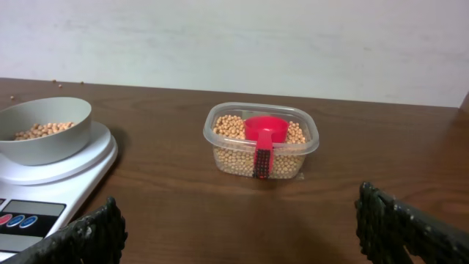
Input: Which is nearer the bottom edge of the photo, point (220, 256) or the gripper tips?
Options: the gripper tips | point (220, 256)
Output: point (220, 256)
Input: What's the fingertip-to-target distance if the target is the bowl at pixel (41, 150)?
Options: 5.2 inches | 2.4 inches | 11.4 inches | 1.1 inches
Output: 11.4 inches
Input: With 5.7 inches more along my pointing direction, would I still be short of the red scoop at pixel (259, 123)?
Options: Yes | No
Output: Yes
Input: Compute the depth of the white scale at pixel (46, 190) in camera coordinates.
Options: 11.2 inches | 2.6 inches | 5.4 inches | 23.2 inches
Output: 11.2 inches
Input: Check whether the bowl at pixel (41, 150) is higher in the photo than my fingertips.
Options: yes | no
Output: yes
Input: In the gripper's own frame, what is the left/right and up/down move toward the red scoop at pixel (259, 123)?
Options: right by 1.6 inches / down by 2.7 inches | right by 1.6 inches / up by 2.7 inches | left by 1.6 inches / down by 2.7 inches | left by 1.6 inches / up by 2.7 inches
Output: right by 1.6 inches / down by 2.7 inches
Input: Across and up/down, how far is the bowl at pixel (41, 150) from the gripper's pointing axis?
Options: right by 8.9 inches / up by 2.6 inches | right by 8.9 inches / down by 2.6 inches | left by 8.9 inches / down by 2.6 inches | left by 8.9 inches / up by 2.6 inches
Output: left by 8.9 inches / down by 2.6 inches
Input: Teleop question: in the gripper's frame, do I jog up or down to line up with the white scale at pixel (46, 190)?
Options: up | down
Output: down
